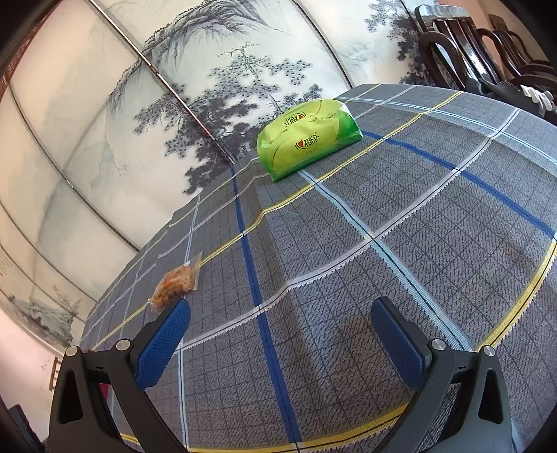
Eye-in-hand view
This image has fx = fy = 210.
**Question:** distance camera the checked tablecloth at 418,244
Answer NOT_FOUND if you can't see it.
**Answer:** Approximately 12.2 cm

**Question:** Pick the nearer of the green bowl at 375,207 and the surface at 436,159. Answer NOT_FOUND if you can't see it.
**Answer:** NOT_FOUND

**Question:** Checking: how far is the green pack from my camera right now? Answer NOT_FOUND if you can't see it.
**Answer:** Approximately 24.4 cm

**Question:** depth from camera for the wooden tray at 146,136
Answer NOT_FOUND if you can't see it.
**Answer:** NOT_FOUND

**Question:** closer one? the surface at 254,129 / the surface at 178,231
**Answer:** The surface at 178,231

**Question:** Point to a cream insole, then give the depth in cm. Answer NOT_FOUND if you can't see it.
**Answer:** NOT_FOUND

